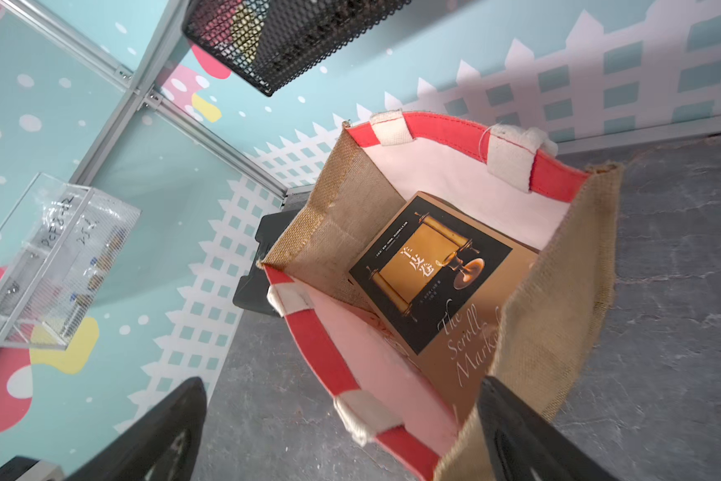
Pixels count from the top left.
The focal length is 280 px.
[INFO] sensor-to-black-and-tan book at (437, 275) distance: 30.2 centimetres.
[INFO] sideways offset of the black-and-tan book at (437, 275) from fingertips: Right 10.1 centimetres.
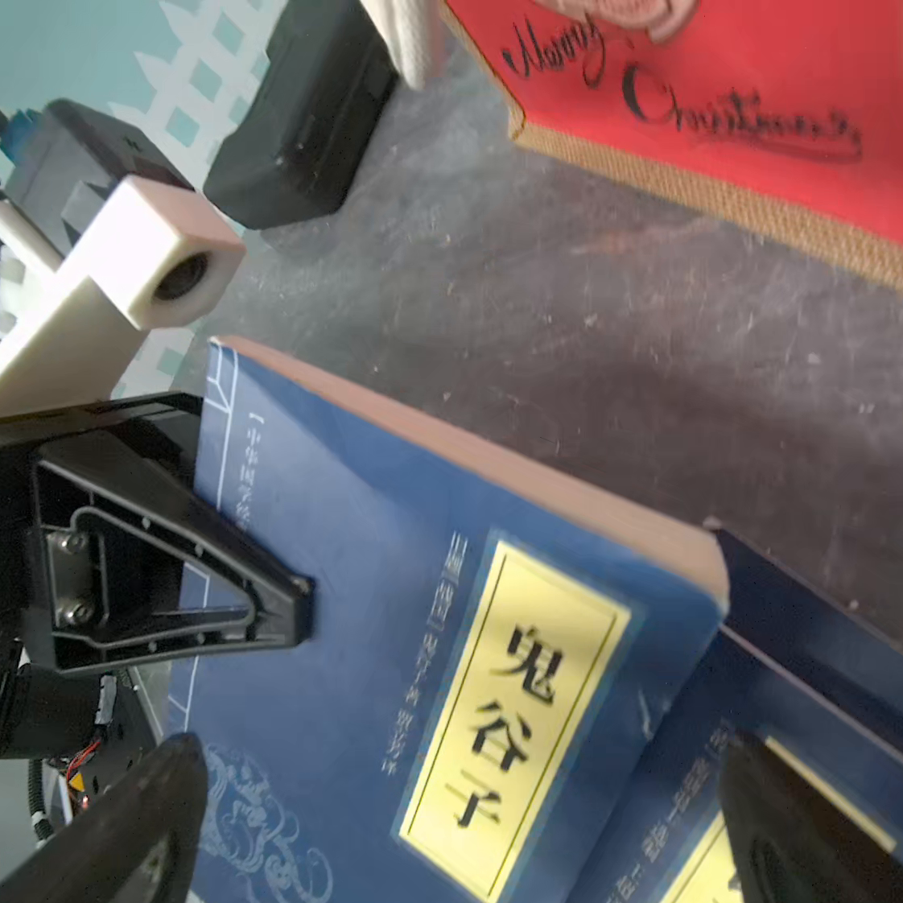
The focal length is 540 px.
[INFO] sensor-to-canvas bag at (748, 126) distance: 18.7 centimetres.
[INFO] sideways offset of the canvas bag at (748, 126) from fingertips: Right 9.6 centimetres.
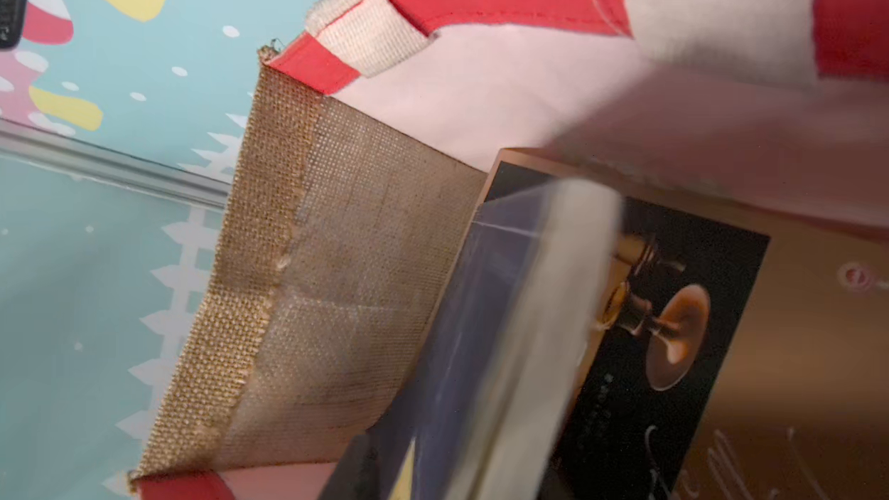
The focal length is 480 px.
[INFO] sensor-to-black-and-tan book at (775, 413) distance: 14.7 centimetres.
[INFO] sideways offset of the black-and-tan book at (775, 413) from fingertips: Right 10.0 centimetres.
